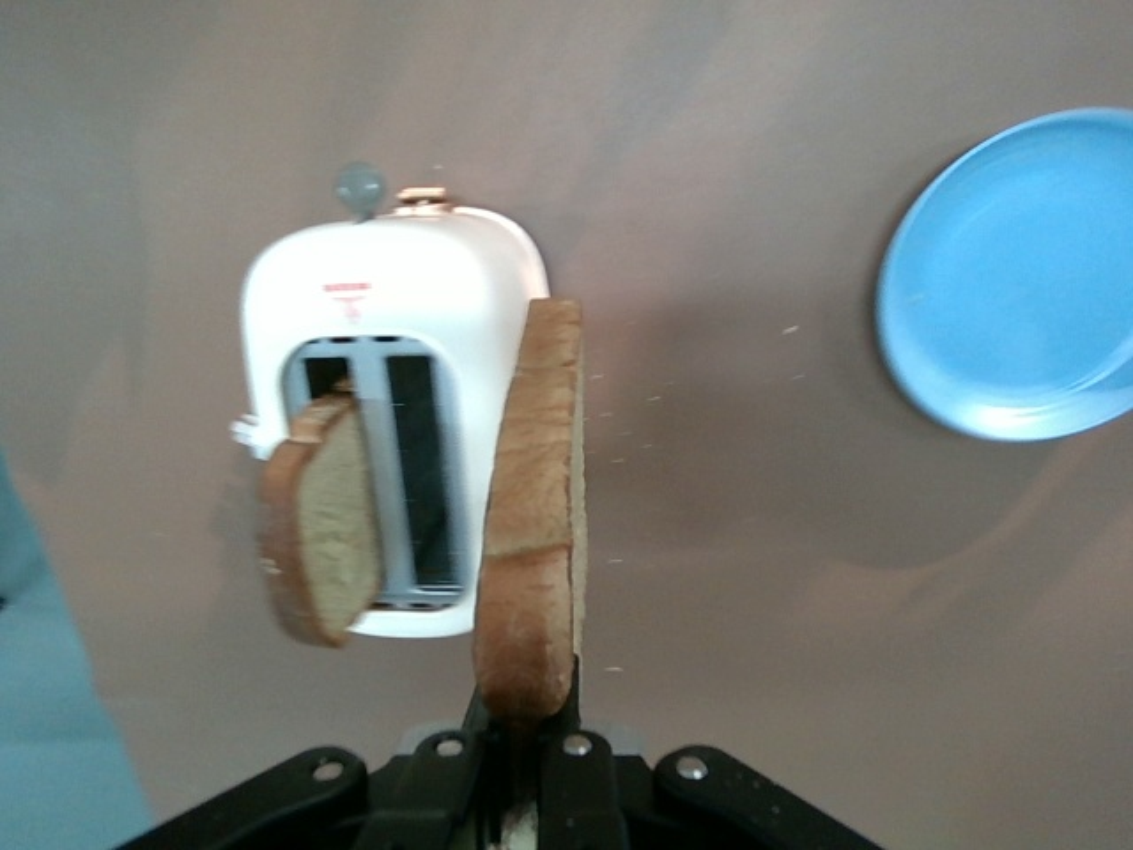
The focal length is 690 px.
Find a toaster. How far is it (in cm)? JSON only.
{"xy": [402, 301], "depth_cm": 31.6}
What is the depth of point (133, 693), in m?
0.628
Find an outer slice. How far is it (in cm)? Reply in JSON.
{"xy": [321, 553], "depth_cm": 30.4}
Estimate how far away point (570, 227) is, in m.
0.455
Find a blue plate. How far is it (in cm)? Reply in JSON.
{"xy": [1004, 293], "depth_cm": 44.0}
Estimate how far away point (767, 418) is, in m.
0.487
